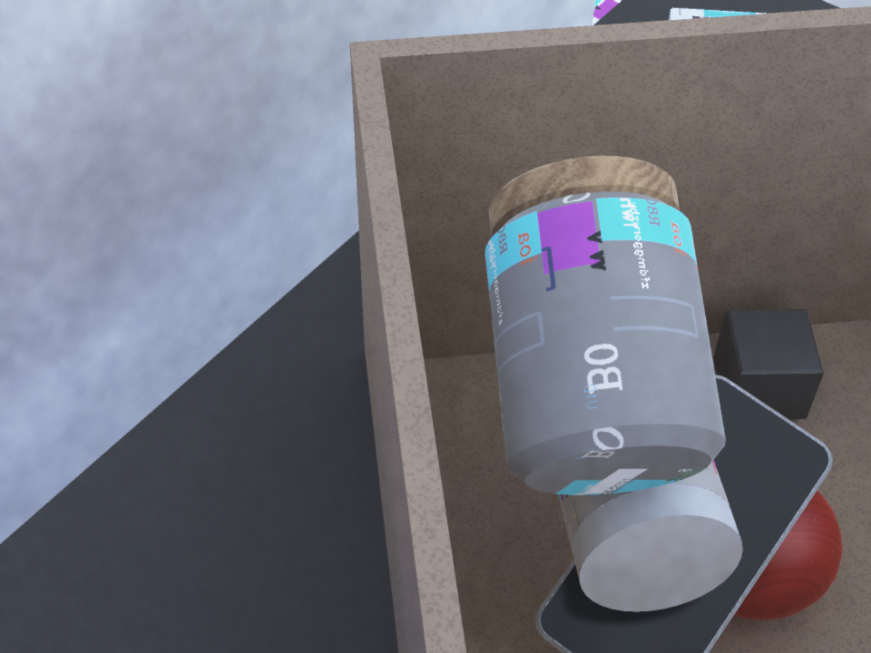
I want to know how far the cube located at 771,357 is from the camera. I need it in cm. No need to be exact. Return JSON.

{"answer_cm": 71}

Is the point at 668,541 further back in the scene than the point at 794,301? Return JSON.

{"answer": false}

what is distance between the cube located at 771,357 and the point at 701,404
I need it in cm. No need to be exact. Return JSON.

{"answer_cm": 25}

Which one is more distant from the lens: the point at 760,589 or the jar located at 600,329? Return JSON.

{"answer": "point at 760,589"}

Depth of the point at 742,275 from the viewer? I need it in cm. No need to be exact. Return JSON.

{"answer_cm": 74}

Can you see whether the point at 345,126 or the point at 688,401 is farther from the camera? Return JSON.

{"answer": "point at 345,126"}

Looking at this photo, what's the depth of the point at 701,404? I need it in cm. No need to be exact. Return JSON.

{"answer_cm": 47}

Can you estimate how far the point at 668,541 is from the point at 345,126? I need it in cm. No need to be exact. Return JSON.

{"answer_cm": 47}

